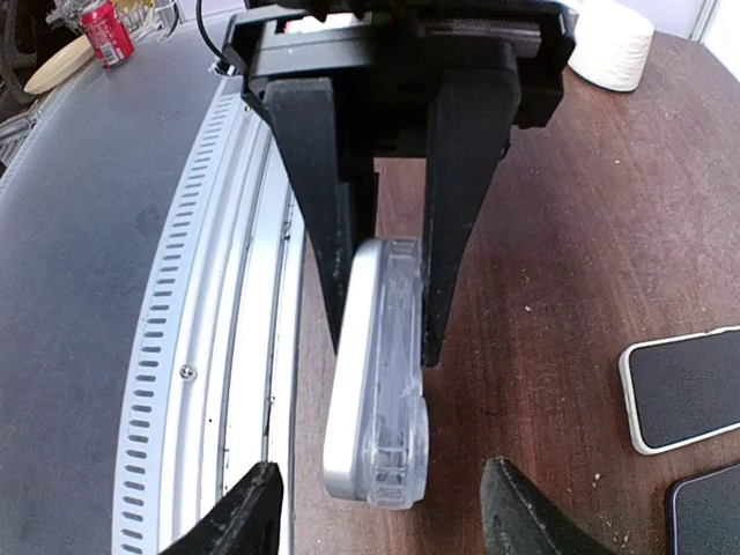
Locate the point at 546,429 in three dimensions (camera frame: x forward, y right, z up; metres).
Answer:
(0.212, 0.104, -0.095)

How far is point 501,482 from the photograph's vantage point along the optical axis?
80mm

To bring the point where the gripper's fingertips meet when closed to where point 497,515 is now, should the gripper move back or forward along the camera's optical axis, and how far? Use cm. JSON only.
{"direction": "back", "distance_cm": 2.0}

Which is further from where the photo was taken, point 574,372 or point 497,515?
point 574,372

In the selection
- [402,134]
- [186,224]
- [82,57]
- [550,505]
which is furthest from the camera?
[82,57]

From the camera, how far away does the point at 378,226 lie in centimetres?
29.3

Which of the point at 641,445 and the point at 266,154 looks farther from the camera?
the point at 266,154

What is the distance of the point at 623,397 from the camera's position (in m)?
0.215

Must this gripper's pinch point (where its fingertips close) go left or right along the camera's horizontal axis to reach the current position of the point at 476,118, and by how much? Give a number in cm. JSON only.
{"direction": "right", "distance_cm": 2.2}

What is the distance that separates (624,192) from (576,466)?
0.239 m

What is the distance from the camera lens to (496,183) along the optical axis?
12.12 inches

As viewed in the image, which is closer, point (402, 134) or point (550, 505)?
point (550, 505)

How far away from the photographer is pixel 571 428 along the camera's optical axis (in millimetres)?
210

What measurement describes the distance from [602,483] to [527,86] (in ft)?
0.740

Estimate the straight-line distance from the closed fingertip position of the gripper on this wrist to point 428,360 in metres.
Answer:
0.037

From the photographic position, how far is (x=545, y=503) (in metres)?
0.067

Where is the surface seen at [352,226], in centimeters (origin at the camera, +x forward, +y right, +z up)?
(10.2, -0.6, 1.3)

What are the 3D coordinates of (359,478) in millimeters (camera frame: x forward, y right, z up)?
(78, -4, -44)

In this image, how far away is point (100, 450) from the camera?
0.695 ft

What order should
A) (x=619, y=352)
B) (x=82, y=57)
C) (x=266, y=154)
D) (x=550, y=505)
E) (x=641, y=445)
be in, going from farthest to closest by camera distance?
(x=82, y=57), (x=266, y=154), (x=619, y=352), (x=641, y=445), (x=550, y=505)

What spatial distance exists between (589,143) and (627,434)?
26.7 cm

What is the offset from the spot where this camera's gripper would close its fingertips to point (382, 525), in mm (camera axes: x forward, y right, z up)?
(100, 2, -88)

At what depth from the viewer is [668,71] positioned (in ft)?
1.358

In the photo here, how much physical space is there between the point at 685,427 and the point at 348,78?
0.910ft

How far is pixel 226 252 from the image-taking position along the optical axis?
28.7cm

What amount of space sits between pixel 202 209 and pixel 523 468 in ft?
1.013

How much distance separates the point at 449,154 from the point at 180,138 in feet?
1.222
